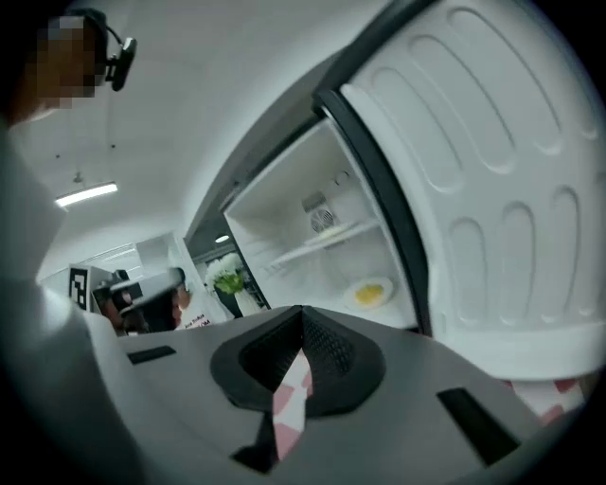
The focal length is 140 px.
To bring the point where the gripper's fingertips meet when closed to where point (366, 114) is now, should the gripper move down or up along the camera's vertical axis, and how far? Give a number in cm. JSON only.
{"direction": "up", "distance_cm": 19.3}

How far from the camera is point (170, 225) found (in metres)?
2.517

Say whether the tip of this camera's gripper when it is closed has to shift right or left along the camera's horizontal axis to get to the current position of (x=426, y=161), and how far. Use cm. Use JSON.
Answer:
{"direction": "right", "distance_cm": 13.0}

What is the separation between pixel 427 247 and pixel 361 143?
147 mm

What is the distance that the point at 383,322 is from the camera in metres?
0.276

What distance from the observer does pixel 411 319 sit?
235 millimetres

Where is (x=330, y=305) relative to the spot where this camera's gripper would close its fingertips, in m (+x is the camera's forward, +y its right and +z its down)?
(0.344, 0.097, 0.171)

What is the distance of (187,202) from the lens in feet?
7.409

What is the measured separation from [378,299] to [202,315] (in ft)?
3.906

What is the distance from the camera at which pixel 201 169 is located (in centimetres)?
173.7

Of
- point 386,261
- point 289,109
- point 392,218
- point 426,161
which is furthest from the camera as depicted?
point 289,109

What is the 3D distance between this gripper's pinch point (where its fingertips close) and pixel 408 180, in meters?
0.167

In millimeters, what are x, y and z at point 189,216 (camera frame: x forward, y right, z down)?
(2338, -2215, -428)

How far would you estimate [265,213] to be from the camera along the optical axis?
0.525m

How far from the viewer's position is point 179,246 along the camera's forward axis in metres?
2.594

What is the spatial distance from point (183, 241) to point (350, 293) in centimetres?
367.7

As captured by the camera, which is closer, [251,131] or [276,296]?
[276,296]

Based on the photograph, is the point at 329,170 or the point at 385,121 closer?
the point at 385,121

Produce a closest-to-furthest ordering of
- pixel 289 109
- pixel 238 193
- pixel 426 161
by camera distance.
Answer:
pixel 426 161 → pixel 238 193 → pixel 289 109

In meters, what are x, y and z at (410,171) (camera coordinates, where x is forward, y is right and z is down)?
(0.123, 0.112, -0.070)

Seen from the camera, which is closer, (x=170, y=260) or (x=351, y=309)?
(x=351, y=309)

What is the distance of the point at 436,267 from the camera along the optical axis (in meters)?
0.133

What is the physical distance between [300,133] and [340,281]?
48.7 centimetres

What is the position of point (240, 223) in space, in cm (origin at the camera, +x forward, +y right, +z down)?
(42.5, -20.0, -4.8)

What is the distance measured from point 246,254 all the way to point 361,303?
1.184ft

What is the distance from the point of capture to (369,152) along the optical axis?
14.7 centimetres

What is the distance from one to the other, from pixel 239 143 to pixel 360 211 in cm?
149.8
